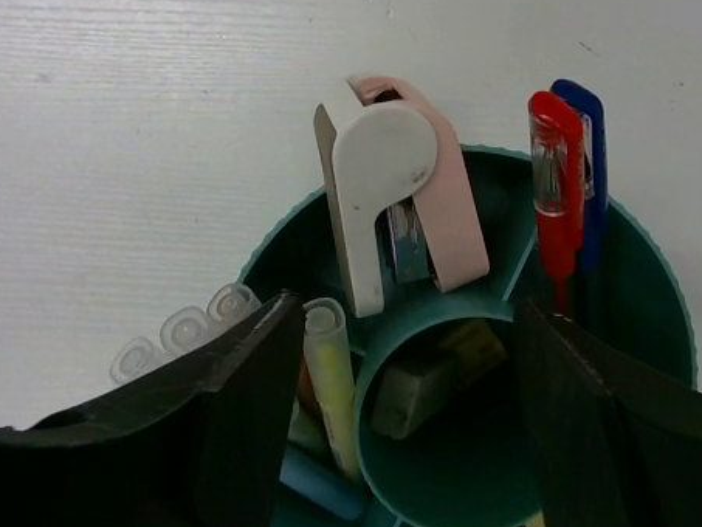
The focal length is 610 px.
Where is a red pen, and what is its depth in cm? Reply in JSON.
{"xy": [557, 126], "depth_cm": 14.2}
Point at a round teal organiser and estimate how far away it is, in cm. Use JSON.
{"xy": [461, 478], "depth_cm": 17.8}
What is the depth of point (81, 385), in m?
0.269
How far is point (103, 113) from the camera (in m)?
0.259
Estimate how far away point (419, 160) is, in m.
0.147
